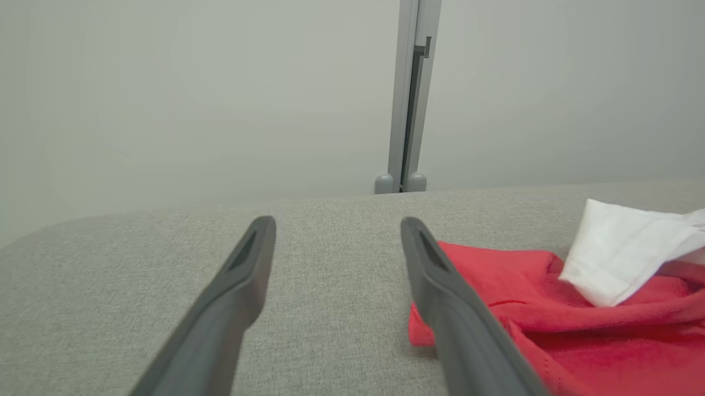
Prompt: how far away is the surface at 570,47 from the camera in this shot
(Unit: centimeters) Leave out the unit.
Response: 58.8

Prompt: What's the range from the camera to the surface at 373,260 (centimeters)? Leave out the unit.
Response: 26.8

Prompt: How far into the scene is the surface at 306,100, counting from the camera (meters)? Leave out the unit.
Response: 0.597

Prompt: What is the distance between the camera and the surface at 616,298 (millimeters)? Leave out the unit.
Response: 174

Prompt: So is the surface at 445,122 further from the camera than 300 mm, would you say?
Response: yep

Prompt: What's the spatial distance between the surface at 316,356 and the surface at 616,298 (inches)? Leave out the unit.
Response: 6.7

